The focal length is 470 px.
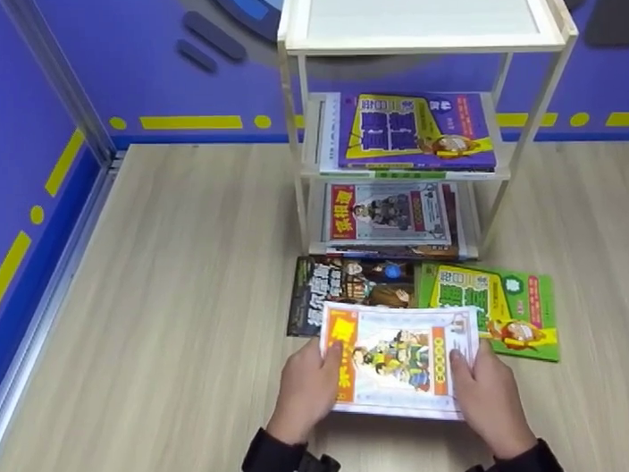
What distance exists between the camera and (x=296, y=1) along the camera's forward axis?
0.551 meters

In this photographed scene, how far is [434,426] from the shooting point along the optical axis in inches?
26.38

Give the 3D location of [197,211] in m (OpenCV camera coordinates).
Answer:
(-0.229, -0.048, 0.928)

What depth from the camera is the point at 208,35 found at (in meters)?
0.833

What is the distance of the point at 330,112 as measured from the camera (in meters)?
0.715

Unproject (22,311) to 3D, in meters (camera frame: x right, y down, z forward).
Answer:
(-0.509, 0.131, 0.839)

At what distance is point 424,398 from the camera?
0.599 metres

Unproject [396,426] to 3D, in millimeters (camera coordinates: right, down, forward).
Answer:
(116, 268, 674)

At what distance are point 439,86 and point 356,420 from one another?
58.2 centimetres

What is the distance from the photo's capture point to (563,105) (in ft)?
2.973

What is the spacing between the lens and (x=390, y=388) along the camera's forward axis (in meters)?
0.608

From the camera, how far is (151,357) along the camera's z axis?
757 mm

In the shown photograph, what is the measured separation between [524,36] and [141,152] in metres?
0.804

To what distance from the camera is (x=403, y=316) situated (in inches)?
26.03

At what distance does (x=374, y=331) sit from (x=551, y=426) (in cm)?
27.7

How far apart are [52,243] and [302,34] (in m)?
0.678
